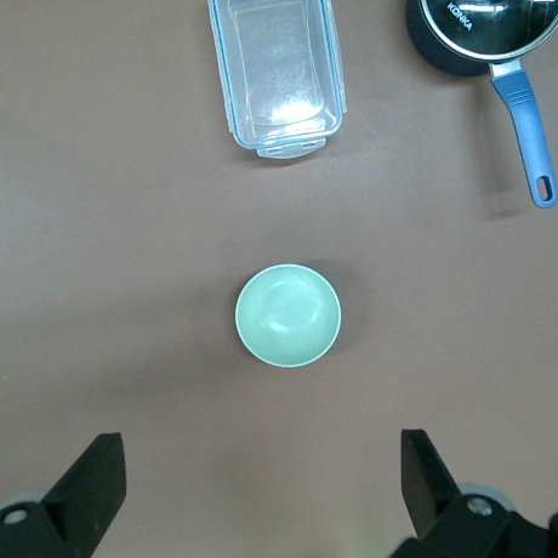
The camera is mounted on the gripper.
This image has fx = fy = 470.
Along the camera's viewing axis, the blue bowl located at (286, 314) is 24.8 inches out.
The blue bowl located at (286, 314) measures 5.3 inches across.
